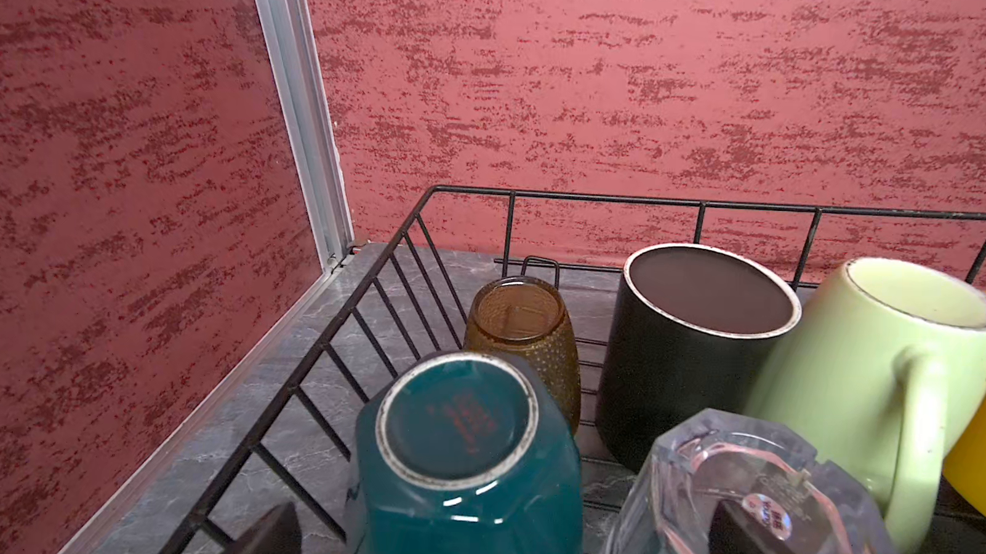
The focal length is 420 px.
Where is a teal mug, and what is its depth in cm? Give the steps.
Location: (460, 485)
Edges: (346, 505), (582, 505)
Apparent size = 582 − 346 = 236 px
Physical size ≈ 6.3 cm
Distance from the camera = focal length × physical size / apparent size = 420 × 6.3 / 236 = 11.2 cm
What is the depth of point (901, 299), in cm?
18.0
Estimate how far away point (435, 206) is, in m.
0.49
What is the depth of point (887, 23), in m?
0.33
